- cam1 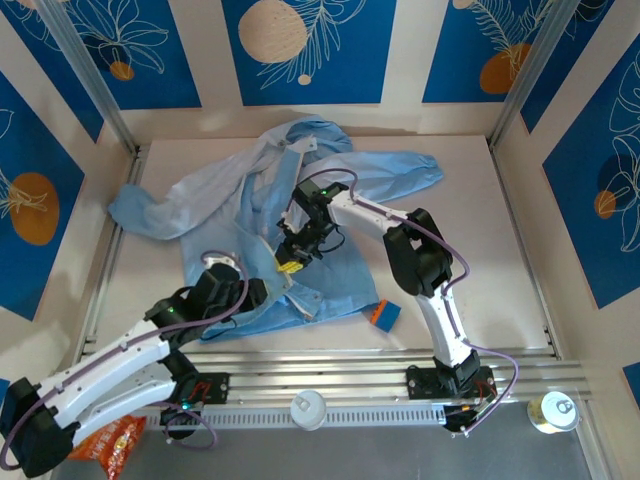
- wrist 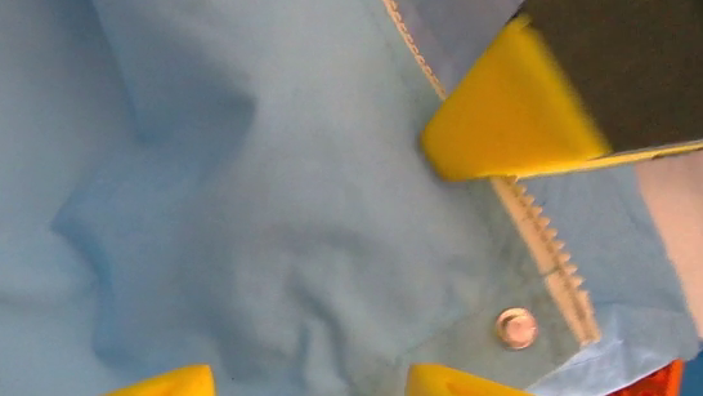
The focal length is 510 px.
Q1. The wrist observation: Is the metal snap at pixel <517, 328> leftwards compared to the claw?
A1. no

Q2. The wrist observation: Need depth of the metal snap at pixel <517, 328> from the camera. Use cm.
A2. 12.9 cm

